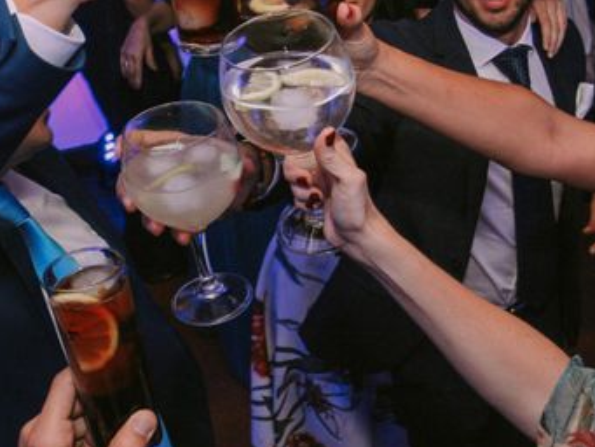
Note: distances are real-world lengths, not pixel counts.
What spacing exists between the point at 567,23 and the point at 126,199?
1.31 metres

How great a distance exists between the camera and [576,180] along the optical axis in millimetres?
1796

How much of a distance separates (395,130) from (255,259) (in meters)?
0.94

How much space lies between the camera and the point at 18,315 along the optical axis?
129 cm

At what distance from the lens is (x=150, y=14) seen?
11.4 ft

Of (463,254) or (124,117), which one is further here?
(124,117)

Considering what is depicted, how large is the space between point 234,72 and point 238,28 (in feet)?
0.30

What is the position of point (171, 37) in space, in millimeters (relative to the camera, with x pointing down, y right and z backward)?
(-755, -508, -3549)

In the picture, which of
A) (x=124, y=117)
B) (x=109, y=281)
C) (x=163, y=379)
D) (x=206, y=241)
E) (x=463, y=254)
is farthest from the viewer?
(x=124, y=117)

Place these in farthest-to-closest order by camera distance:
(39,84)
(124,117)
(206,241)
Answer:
(124,117) → (206,241) → (39,84)

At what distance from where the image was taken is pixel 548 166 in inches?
69.7

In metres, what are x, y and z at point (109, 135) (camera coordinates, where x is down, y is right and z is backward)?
(-0.41, -0.86, -4.09)

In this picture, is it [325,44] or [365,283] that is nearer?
[325,44]

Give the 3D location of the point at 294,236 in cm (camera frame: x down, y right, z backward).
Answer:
(3, -1, -200)

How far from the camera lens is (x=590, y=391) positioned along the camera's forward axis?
117 cm

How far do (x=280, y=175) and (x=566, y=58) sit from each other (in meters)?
0.82

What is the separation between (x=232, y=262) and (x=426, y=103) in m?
1.40

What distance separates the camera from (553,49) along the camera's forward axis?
2164mm

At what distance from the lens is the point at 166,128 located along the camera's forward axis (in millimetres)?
1526

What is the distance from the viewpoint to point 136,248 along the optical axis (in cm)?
396

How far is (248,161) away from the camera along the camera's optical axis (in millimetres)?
1843

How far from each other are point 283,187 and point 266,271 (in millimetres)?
232

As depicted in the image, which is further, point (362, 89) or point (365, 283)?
point (365, 283)
